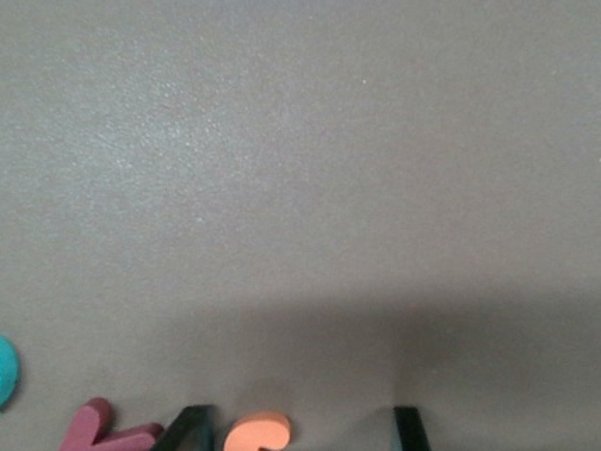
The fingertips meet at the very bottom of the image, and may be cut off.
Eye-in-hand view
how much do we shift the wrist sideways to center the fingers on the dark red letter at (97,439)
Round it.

5 cm to the left

